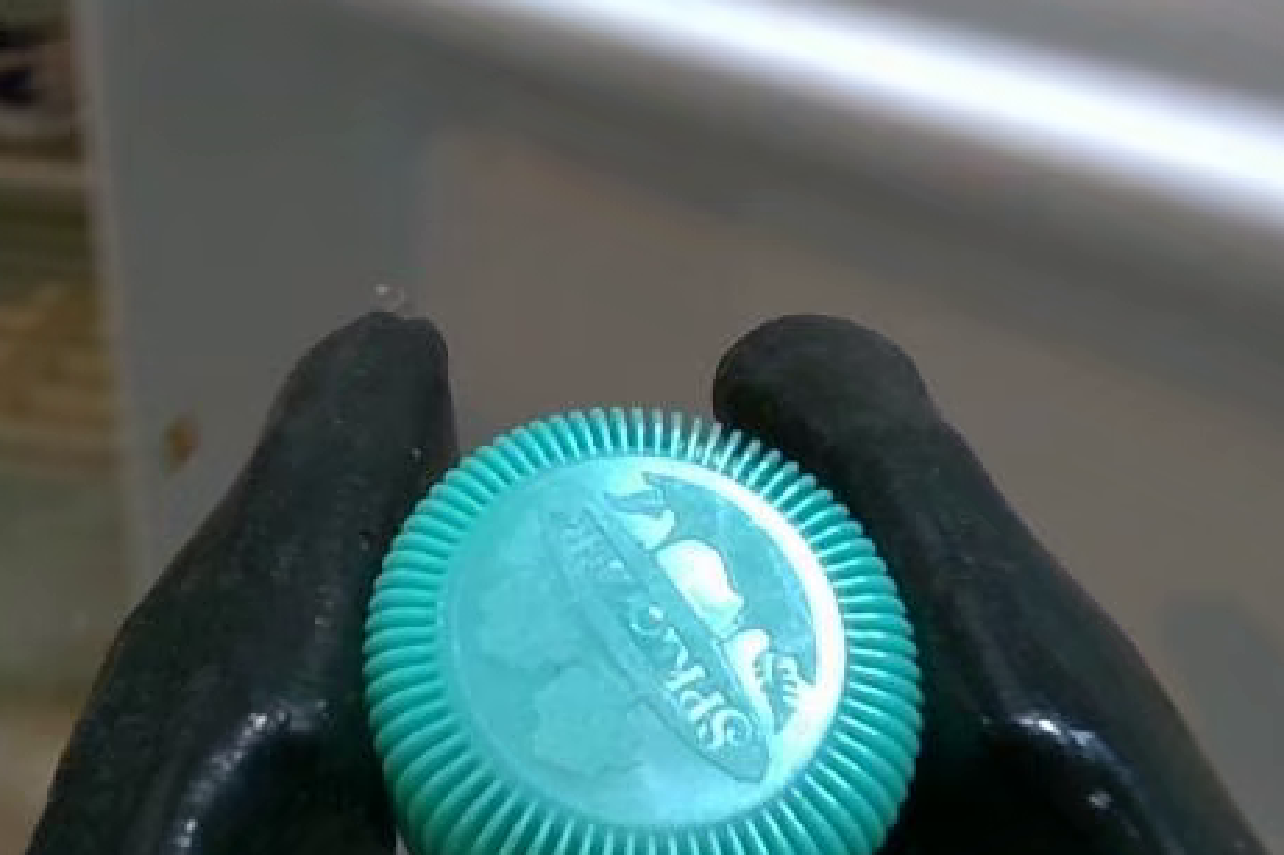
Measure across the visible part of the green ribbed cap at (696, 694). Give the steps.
Real size: about 3.1 cm
Opposite edges: (366, 694), (920, 694)
Apparent size = 920 - 366 = 554 px
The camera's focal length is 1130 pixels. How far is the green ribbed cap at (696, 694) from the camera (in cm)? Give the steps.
Depth = focal length * real size / apparent size = 1130 * 3.1 / 554 = 6.3 cm
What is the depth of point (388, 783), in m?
0.062
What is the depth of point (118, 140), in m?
0.261
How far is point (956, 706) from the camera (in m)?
0.061
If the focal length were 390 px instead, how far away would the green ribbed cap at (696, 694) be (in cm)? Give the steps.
Depth = focal length * real size / apparent size = 390 * 3.1 / 554 = 2.2 cm
